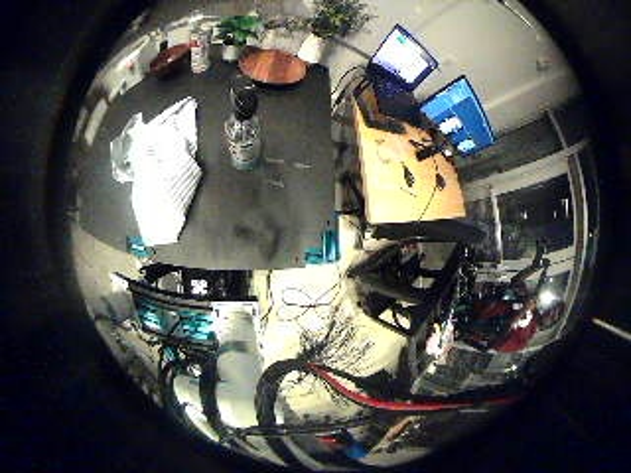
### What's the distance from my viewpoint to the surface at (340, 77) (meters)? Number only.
0.692

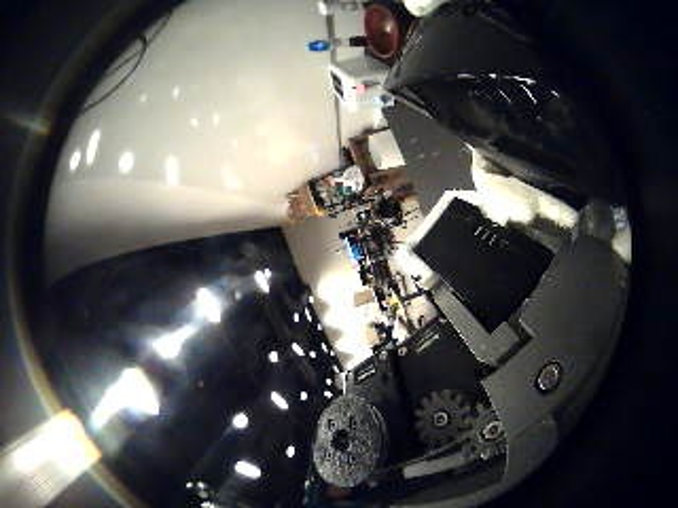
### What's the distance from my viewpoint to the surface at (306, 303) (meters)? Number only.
5.921

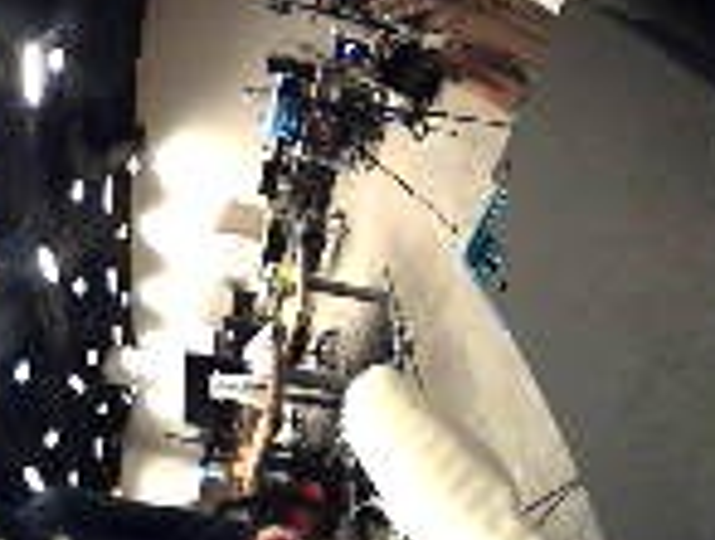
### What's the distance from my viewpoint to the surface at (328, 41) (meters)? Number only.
4.560

